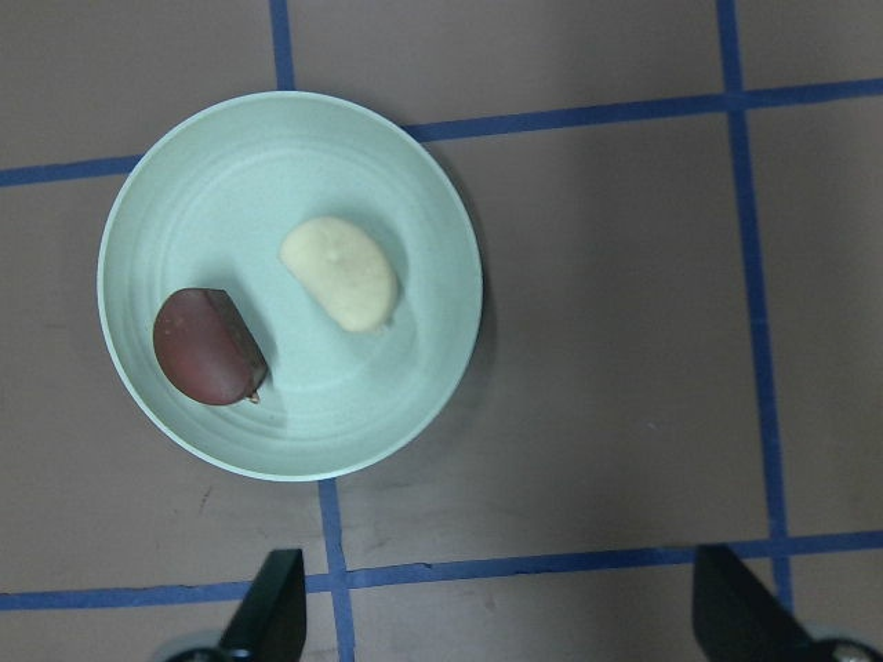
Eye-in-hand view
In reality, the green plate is 197 mm wide.
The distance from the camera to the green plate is 344 mm.
